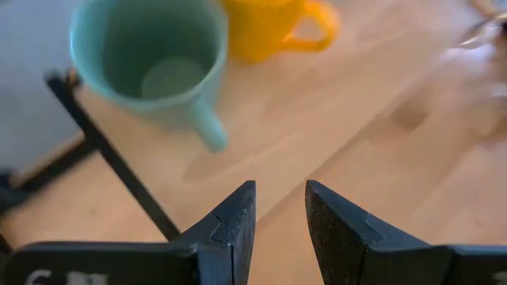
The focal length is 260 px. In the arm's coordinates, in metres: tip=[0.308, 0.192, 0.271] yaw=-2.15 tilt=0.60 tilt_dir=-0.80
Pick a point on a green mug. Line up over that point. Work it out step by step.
Green mug: pixel (148, 43)
Going straight down, the gripper lands at: (235, 202)
Error right in the image ≈ -0.085 m
Error up in the image ≈ 0.121 m
Image right, in the arm's axes = (cos(yaw), sin(yaw)) = (cos(-2.15), sin(-2.15)) = (-0.547, -0.837)
Image up, in the arm's axes = (-sin(yaw), cos(yaw)) = (0.837, -0.547)
Move = error right * image right + error up * image up = -0.085 * (-0.547, -0.837) + 0.121 * (0.837, -0.547) = (0.148, 0.005) m
Target = tip + move = (0.308, 0.192) + (0.148, 0.005) = (0.456, 0.197) m
Distance to move = sqrt(0.148^2 + 0.005^2) = 0.148 m
Lined up already (within 0.02 m)? 0.148 >= 0.02, so no
